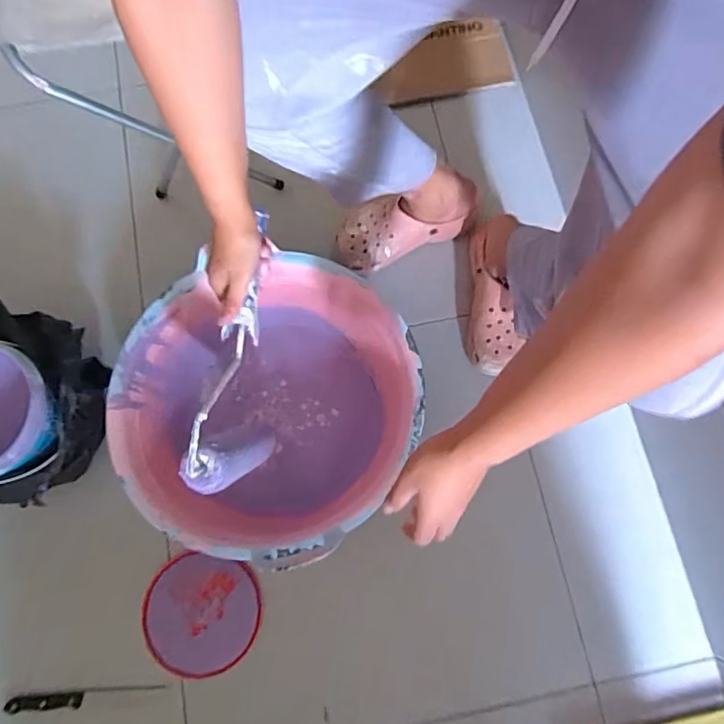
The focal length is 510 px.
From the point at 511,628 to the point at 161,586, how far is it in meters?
0.592

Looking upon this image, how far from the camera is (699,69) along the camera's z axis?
32.9cm

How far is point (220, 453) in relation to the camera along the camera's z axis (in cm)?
52.9

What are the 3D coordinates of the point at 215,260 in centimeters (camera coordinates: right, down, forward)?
(-16.4, -11.3, 56.8)

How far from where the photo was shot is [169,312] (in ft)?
2.378

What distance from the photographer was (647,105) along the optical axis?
13.79 inches

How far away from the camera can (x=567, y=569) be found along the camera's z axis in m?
0.790

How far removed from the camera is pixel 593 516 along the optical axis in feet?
2.679

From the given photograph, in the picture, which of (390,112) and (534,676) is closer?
(390,112)

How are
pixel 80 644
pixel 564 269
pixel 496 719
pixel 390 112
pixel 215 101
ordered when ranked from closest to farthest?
pixel 215 101, pixel 564 269, pixel 390 112, pixel 80 644, pixel 496 719

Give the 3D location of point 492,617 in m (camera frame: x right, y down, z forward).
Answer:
(0.236, 0.461, 0.915)

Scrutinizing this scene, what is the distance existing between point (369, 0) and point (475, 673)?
0.972m

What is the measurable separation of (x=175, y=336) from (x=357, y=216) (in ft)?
1.187

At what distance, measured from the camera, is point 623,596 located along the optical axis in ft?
2.529

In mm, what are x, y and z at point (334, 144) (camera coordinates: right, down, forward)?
(-34, -270, 629)

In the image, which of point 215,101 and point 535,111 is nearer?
point 215,101

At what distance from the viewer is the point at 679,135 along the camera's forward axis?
0.348 meters

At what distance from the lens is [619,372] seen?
27.7 cm

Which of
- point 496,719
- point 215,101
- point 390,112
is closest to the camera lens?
point 215,101

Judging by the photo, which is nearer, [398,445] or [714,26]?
[714,26]

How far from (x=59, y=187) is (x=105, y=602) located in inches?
33.46

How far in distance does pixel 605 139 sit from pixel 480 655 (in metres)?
0.852

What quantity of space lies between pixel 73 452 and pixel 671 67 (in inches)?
31.29
